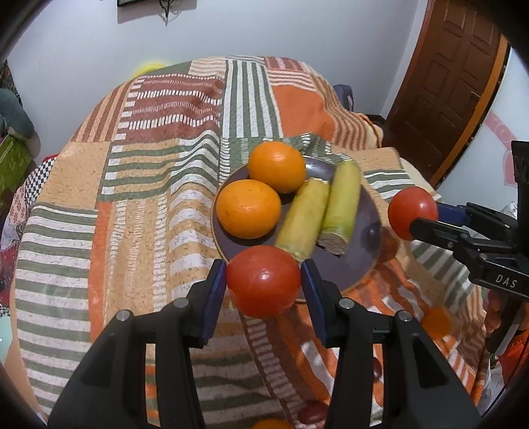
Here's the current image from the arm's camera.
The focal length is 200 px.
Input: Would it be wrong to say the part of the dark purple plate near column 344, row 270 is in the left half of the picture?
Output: yes
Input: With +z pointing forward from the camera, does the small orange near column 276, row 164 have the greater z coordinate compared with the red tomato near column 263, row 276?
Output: yes
